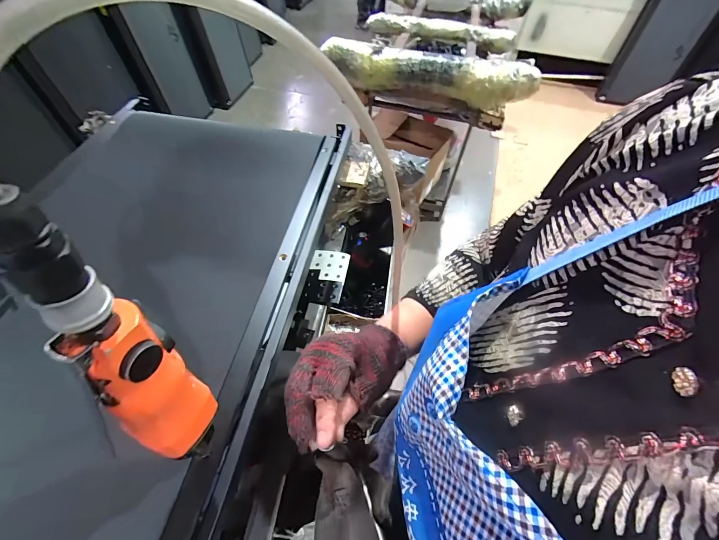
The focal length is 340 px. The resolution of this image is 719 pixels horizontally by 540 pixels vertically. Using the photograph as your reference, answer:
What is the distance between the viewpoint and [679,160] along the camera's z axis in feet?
0.657

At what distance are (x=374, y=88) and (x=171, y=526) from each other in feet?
5.139

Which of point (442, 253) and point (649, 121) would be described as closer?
point (649, 121)

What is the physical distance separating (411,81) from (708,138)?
140.0 centimetres

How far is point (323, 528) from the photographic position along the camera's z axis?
0.273 metres

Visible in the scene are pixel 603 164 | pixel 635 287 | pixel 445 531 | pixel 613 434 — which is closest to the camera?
pixel 613 434

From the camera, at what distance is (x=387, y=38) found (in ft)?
5.835

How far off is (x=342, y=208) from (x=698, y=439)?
0.655 meters

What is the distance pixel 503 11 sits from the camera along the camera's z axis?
6.428 feet

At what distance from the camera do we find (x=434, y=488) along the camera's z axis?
233 mm

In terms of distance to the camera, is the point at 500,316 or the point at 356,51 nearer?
the point at 500,316

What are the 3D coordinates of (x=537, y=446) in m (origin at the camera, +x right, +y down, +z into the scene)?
(0.099, 0.098, 0.188)

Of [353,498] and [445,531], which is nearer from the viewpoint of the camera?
[445,531]

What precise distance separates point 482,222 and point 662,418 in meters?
2.179

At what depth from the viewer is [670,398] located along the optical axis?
15.0cm

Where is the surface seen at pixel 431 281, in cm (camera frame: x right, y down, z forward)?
(8.8, 1.4, 41.2)

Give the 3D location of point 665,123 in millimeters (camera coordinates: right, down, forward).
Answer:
(198, -94, 219)

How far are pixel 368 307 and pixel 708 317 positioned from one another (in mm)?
686

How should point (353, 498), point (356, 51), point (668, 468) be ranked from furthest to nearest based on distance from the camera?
point (356, 51) → point (353, 498) → point (668, 468)

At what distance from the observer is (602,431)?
16.6 cm

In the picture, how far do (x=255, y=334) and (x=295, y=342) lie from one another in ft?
0.627

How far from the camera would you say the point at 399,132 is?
72.89 inches

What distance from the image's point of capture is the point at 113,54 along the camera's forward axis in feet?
6.425
